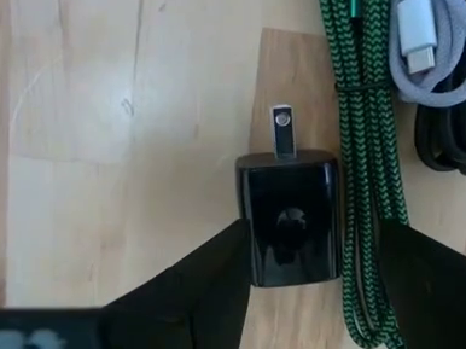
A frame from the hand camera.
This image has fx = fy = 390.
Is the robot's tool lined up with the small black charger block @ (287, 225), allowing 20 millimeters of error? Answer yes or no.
Yes.
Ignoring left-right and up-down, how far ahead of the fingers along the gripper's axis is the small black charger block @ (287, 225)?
Approximately 8 millimeters.
